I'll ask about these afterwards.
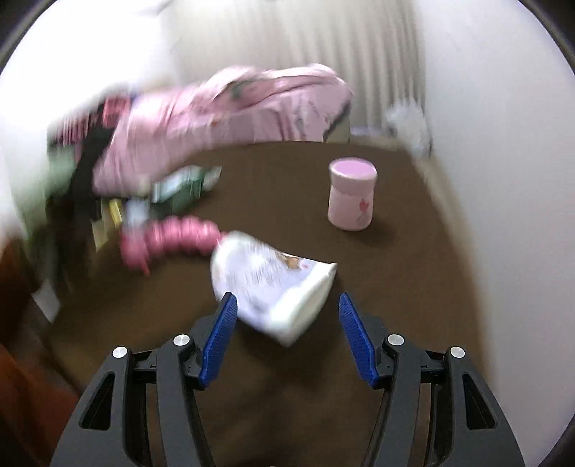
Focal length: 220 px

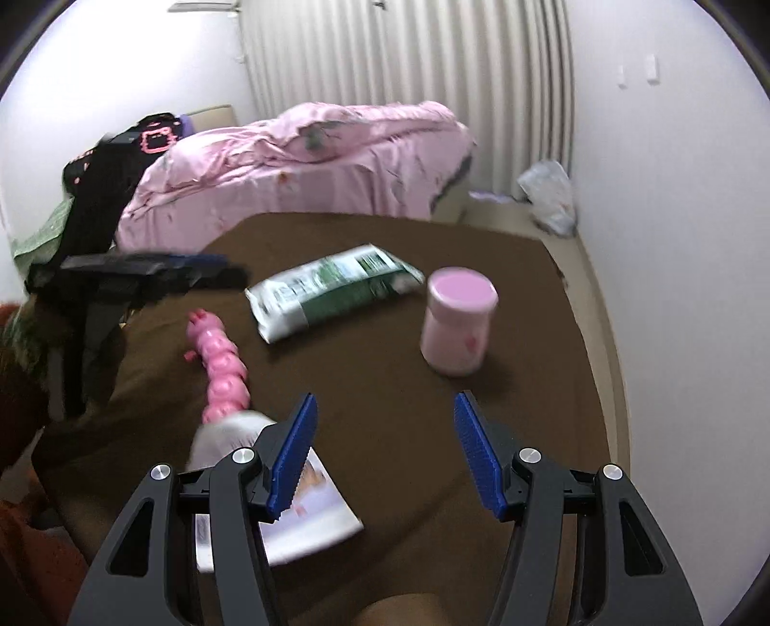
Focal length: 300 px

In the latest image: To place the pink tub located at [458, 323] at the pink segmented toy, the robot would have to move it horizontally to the left in the image.
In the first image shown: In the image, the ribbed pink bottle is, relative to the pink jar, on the left.
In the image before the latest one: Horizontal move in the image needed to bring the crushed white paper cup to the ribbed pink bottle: left.
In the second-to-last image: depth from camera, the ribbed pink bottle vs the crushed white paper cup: farther
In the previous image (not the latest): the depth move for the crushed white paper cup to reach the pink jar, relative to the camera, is farther
